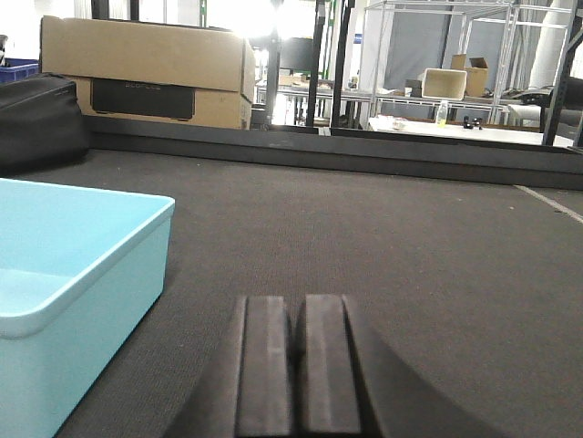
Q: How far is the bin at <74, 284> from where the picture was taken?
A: 0.265 meters
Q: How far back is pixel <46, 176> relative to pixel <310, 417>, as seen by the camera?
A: 0.843 meters
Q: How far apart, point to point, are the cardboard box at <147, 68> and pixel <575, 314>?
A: 1.110 meters
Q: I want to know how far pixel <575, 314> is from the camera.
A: 0.497 meters
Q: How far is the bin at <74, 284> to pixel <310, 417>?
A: 0.236 meters
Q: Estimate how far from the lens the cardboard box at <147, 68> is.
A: 1.213 meters
